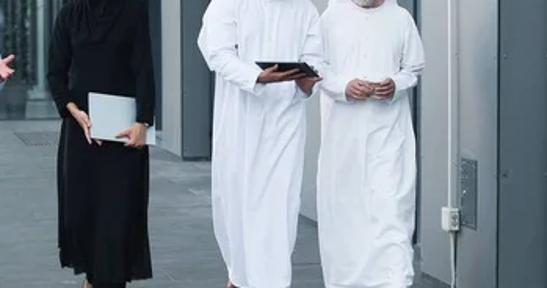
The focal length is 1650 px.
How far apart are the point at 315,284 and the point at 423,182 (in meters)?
0.85

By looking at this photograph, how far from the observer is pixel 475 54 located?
27.9 feet

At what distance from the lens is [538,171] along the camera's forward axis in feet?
27.3

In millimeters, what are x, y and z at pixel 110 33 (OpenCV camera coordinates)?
(-764, -518, 7713)

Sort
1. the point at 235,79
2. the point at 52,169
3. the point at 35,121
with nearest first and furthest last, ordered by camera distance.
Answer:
the point at 235,79
the point at 52,169
the point at 35,121

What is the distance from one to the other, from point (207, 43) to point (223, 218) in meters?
0.92

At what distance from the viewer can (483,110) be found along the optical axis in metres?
8.44

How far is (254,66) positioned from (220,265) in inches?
89.0

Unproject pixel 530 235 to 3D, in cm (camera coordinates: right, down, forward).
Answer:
(130, 46, 835)

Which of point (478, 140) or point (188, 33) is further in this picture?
point (188, 33)

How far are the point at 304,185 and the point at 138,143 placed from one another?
16.2ft

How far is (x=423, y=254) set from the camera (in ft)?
30.9

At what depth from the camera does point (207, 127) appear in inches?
700

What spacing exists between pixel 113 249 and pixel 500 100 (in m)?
2.10

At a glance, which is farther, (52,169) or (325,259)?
(52,169)

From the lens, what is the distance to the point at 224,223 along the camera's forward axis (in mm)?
8601

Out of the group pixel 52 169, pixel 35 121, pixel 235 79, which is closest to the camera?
pixel 235 79

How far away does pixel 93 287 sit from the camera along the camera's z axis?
7.82 meters

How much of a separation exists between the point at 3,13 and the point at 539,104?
62.7 ft

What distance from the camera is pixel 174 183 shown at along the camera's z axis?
15.4m

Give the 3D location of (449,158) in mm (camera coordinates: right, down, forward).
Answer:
(942, 80, 8880)

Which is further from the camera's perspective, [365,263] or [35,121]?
[35,121]

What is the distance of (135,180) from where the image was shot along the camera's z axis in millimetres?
7772
